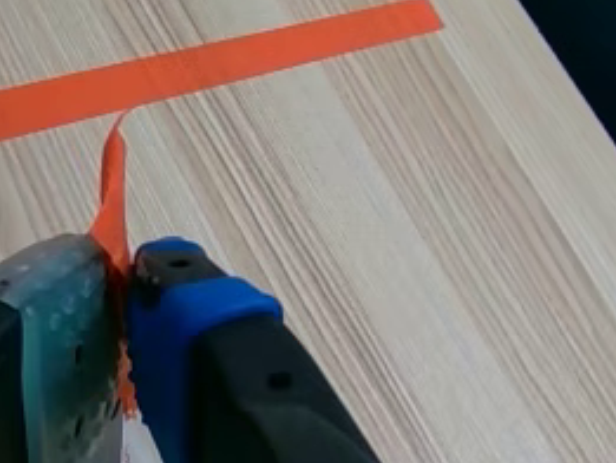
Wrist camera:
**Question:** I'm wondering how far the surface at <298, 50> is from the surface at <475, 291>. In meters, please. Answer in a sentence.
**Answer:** The Euclidean distance from the surface at <475, 291> to the surface at <298, 50> measures 0.13 m.

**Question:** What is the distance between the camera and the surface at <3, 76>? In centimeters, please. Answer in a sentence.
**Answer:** The distance from the camera to the surface at <3, 76> is 33 cm.

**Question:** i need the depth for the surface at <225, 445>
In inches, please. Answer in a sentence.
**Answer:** From where the picture was taken, the surface at <225, 445> is about 4 in away.

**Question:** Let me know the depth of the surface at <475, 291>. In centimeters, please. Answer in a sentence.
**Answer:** From the lens, the surface at <475, 291> is about 39 cm away.

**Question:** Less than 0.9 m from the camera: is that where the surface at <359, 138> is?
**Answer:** Yes.

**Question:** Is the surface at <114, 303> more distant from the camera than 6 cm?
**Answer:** Yes.

